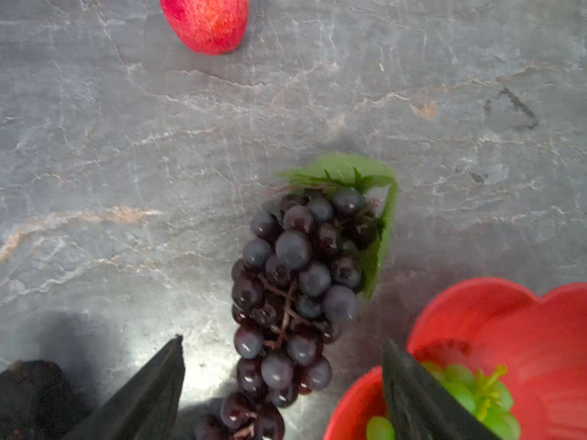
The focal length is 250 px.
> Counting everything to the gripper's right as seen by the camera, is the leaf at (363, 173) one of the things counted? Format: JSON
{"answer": "yes"}
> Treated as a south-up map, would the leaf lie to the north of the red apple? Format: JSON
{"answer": "yes"}
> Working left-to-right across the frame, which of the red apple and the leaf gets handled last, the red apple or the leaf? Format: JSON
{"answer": "the leaf"}
